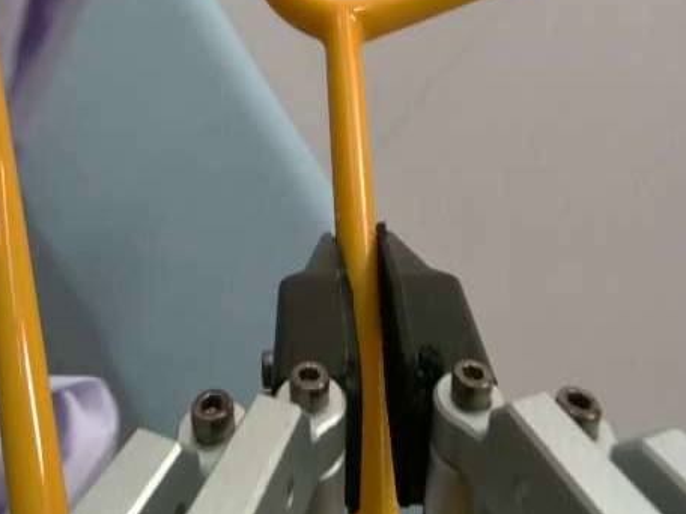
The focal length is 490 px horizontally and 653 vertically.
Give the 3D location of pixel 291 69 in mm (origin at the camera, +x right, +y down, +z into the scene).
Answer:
(-85, -226, 790)

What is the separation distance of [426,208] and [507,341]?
18.7 centimetres

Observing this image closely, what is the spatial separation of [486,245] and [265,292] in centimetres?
32.6

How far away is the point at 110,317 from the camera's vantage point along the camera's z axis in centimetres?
71.9

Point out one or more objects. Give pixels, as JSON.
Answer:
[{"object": "hanger", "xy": [349, 136]}]

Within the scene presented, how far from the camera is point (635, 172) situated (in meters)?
0.712

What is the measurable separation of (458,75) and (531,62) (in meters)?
0.106

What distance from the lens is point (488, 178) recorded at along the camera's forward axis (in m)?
0.739

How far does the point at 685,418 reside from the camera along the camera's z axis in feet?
2.212

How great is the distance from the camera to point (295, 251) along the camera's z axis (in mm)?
684

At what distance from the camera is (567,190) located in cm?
72.1

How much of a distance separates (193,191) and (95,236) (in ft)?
0.557

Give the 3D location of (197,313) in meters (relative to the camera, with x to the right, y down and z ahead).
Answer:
(-0.211, 0.061, 0.698)

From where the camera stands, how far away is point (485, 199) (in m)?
0.737

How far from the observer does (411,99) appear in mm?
763
